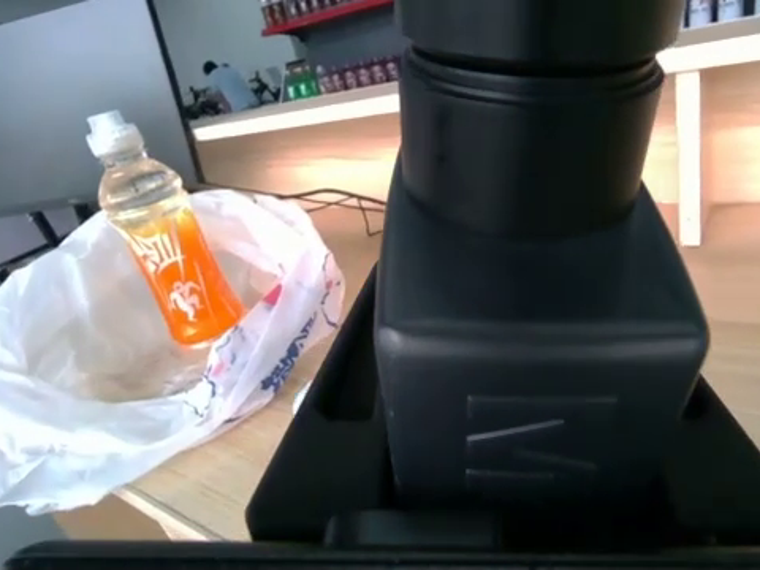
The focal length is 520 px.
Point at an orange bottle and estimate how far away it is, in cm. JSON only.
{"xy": [144, 197], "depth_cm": 44.7}
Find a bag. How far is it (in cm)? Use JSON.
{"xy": [67, 357], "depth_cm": 46.9}
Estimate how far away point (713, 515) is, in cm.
6.6
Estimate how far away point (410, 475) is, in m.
0.069
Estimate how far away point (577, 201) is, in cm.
6.4
